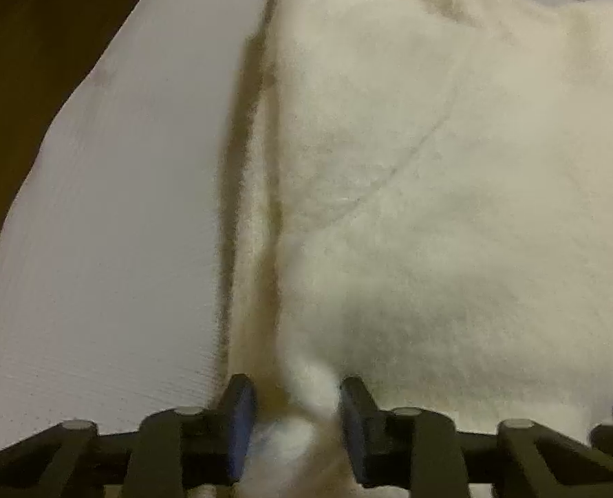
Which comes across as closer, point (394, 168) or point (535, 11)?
point (394, 168)

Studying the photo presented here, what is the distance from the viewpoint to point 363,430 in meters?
0.104

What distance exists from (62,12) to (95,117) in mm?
1141

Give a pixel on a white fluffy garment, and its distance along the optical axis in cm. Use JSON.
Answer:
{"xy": [450, 186], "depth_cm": 16.7}

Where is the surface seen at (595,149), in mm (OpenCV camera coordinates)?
(131, -47, 205)

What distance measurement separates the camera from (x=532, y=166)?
185 millimetres

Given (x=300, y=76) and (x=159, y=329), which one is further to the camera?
(x=300, y=76)

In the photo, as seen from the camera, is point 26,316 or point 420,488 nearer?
point 420,488

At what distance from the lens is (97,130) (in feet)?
0.615

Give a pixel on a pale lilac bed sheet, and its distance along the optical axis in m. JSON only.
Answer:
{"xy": [84, 268], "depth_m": 0.154}

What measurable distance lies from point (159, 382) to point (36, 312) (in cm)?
4.5

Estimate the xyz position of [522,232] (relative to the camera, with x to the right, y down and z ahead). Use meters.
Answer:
(0.074, -0.006, 0.165)

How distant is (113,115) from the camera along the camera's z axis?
193 mm

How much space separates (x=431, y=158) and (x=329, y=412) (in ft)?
0.303

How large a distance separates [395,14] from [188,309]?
156 mm

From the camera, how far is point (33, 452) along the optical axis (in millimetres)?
79

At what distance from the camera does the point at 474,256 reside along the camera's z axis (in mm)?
154

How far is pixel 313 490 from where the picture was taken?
0.428ft

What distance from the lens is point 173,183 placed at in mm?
179
